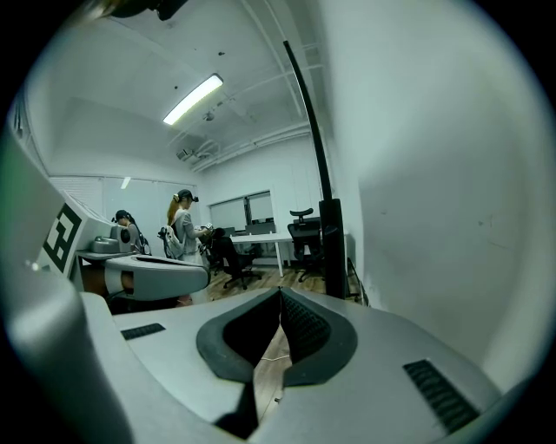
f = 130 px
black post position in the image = (332, 247)
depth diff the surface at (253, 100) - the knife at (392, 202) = knife not visible
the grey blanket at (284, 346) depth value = not in frame
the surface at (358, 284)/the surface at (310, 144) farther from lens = the surface at (310, 144)
